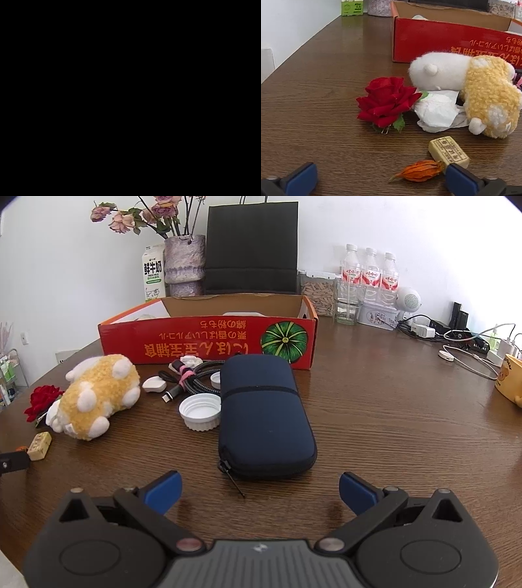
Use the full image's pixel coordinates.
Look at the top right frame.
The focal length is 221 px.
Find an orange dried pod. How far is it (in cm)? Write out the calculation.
Pixel: (420, 171)
Edges: (415, 162), (419, 182)
Size in pixels = √((419 − 415)² + (182 − 162)²) = 20 px
True size ≈ 1.5 cm
Depth = focal length × true size ÷ size in pixels = 221 × 1.5 ÷ 20 = 16.6 cm
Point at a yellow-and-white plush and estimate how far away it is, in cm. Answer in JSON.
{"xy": [490, 97], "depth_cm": 18.0}
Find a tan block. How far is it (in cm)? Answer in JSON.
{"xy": [449, 151], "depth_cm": 17.0}
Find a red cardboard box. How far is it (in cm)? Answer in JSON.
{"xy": [443, 43], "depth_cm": 31.9}
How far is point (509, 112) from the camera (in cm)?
17.3
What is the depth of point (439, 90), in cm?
23.1
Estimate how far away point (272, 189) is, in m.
0.08
